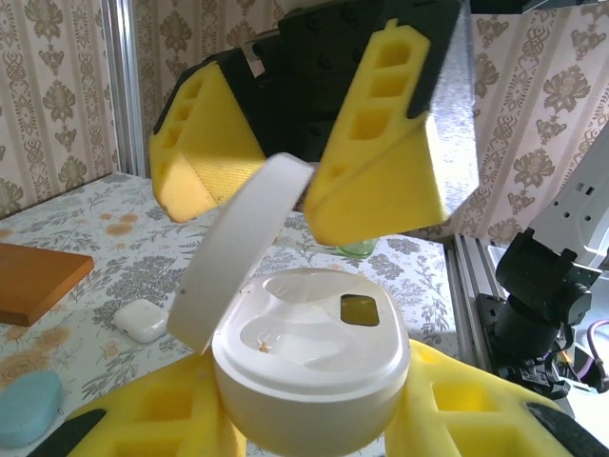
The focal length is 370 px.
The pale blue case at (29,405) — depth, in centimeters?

about 29.8 cm

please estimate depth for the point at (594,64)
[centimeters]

about 57.0 cm

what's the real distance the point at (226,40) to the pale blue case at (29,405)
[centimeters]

about 64.4 cm

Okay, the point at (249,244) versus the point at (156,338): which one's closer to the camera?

the point at (249,244)

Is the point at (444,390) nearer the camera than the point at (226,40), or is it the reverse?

the point at (444,390)

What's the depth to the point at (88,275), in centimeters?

about 48.8 cm

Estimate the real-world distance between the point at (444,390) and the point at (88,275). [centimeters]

about 52.7 cm

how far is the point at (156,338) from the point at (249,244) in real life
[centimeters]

about 38.8 cm

